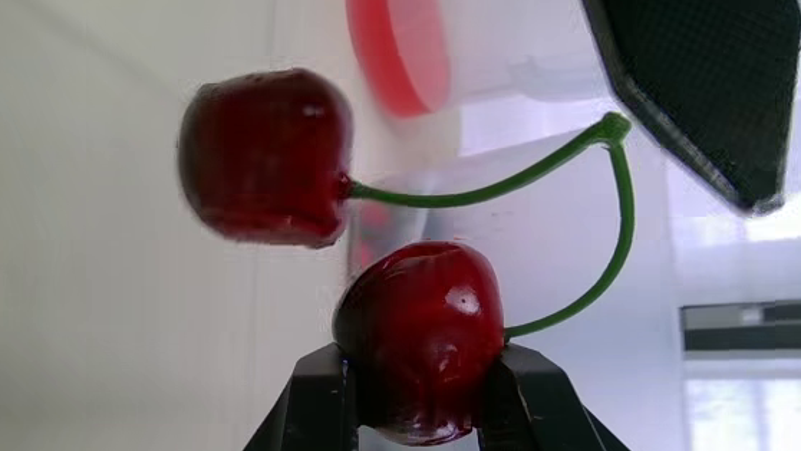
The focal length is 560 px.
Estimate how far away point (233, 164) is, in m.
0.09
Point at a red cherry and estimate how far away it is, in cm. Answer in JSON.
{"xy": [417, 323], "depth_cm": 8.5}
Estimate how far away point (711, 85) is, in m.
0.08
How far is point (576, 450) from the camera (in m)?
0.07
